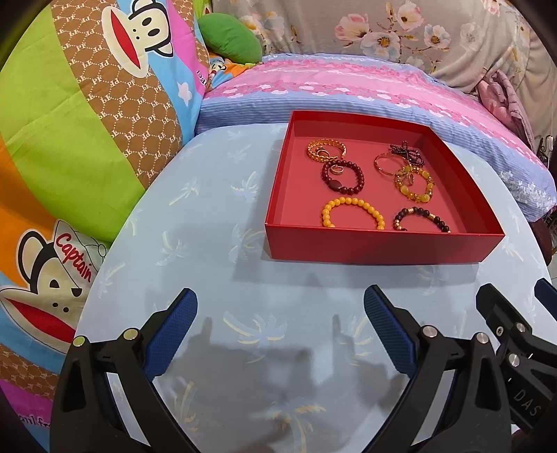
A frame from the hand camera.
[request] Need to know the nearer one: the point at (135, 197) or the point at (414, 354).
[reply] The point at (414, 354) is closest.
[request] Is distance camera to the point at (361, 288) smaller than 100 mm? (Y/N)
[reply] N
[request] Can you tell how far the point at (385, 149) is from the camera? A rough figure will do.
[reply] That's 304 mm.
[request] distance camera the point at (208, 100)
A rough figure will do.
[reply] About 435 mm.
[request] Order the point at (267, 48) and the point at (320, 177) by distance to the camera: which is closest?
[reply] It's the point at (320, 177).
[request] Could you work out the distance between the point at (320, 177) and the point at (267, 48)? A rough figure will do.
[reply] 1058 mm or so.
